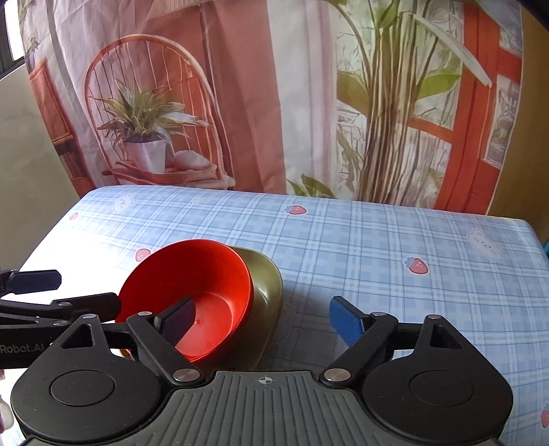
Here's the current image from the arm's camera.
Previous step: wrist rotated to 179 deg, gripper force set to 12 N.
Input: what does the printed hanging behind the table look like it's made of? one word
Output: Fabric
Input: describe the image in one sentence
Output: A black gripper reaches over a table with a light blue checked cover, where a red bowl sits tilted against an olive-colored one in front of a plant-print curtain.
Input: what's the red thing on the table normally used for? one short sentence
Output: It's a bowl, normally used to hold food.
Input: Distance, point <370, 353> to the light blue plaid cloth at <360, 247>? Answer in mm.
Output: approximately 257 mm
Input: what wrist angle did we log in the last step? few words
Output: 179 deg
